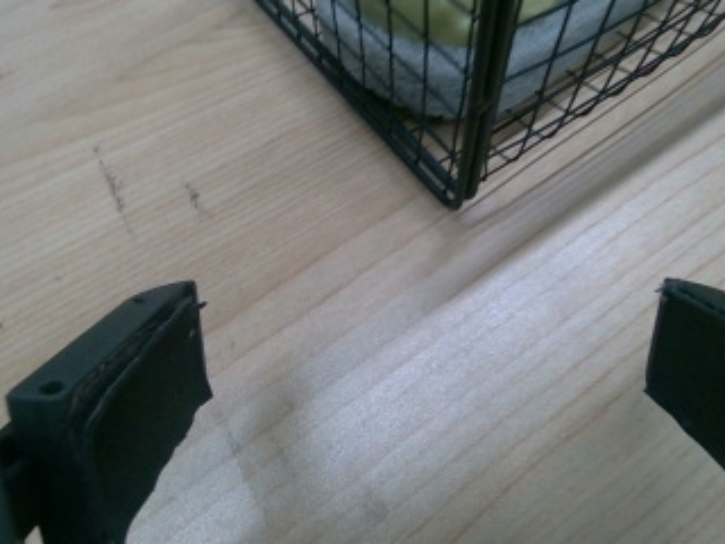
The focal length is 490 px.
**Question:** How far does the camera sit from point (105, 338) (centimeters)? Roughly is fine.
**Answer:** 7 cm from the camera.

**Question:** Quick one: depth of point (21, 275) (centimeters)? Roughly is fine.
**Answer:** 15 cm, roughly.

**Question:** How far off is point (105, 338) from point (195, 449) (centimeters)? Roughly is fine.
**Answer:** Straight line: 6 cm.

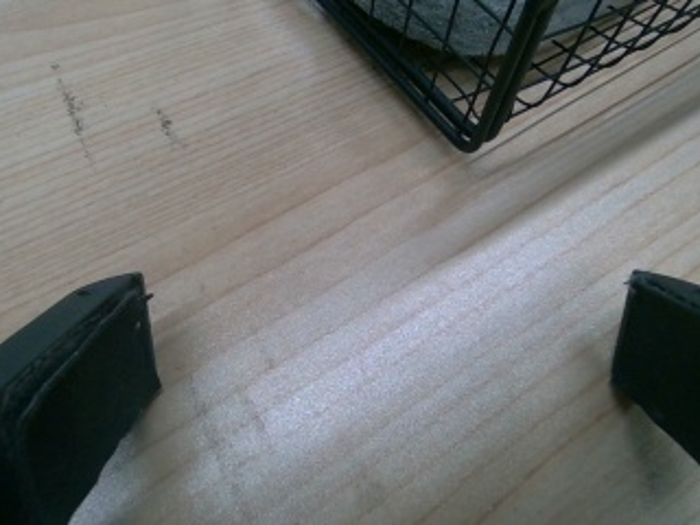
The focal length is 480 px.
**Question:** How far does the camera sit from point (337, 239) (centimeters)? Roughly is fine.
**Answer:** 11 cm from the camera.

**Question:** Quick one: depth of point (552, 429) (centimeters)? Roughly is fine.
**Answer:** 9 cm, roughly.

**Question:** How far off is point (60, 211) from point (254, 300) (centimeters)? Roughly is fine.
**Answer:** Straight line: 5 cm.

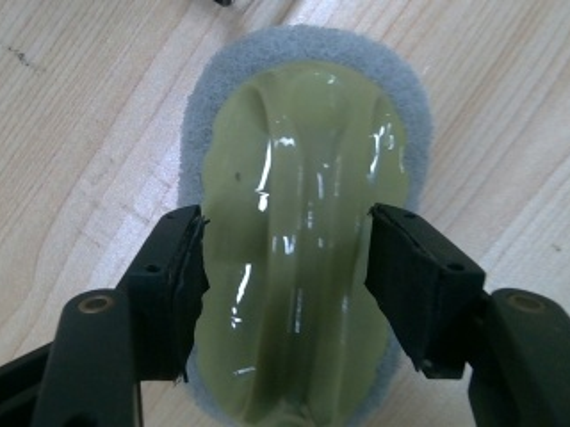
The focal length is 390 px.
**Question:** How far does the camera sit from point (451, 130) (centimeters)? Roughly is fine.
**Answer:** 14 cm from the camera.

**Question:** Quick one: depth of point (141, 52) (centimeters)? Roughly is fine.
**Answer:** 14 cm, roughly.

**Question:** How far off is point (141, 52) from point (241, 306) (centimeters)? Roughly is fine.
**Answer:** Straight line: 10 cm.

